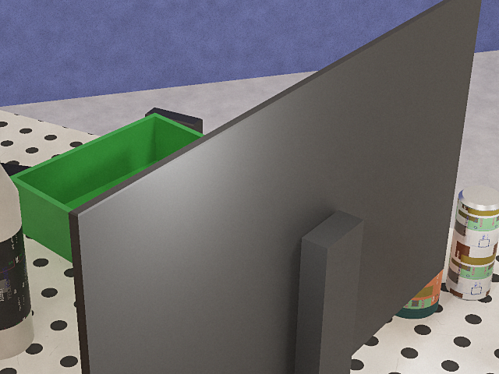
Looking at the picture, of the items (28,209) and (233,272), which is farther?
(28,209)

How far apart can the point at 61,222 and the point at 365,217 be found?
0.48m

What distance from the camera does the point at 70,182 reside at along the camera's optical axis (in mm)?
1386

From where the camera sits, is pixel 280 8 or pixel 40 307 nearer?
pixel 40 307

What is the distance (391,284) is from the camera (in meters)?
1.02

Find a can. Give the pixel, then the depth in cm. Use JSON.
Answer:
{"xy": [473, 243], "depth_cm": 118.1}

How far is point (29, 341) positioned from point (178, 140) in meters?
0.42

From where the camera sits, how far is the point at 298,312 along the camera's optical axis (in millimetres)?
866

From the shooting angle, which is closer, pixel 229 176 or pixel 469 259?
pixel 229 176

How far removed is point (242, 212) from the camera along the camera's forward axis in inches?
29.24

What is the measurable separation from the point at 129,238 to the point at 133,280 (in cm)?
3.4

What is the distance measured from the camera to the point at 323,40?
157.16 inches

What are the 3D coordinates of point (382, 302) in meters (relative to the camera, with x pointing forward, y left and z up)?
(1.016, -0.132, -0.115)

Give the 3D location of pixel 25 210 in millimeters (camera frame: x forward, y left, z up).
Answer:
(1308, 286, -30)

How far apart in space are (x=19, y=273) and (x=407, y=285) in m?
0.41

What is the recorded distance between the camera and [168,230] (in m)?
0.67

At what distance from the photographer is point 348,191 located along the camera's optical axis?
0.87 m

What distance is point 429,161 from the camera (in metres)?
0.99
